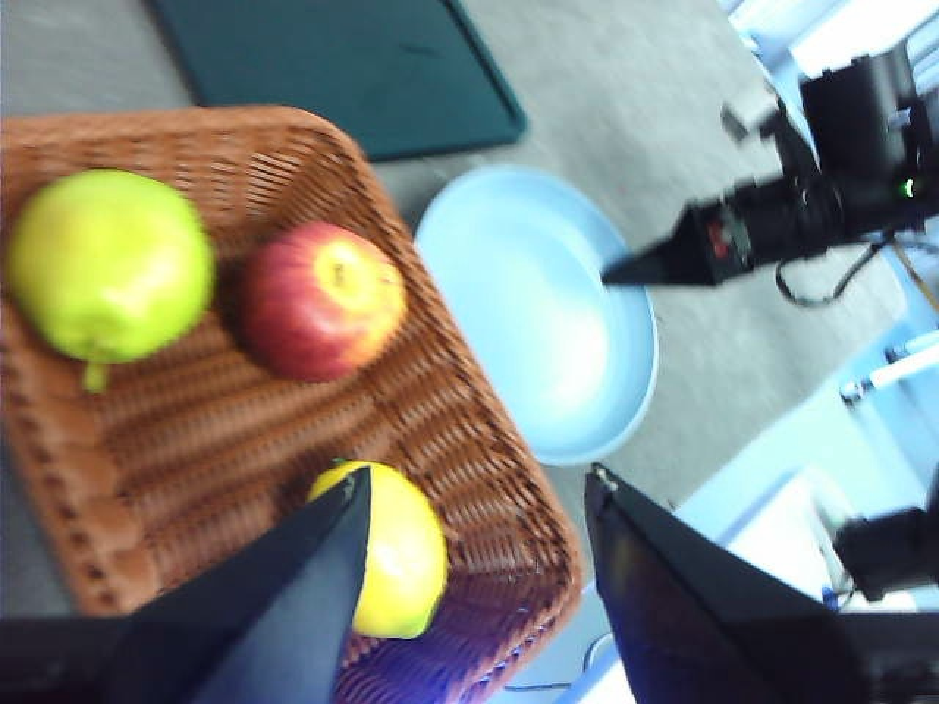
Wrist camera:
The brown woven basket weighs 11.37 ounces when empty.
1. Find: distance between gripper tips and the lemon at column 399, row 550. Use centimeters.
16.1 cm
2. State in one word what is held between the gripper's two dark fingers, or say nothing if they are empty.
nothing
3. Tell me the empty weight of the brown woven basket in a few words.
11.37 ounces
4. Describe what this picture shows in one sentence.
A gripper's dark fingers reach over a brown woven basket holding a green fruit, a red and yellow fruit and a yellow lemon, with a light blue plate, a dark green tray and another black robot arm nearby.
5. my fingertips and the black tray at column 339, row 75: how far apart in centimeters?
41.0 cm
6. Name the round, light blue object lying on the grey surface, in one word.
plate
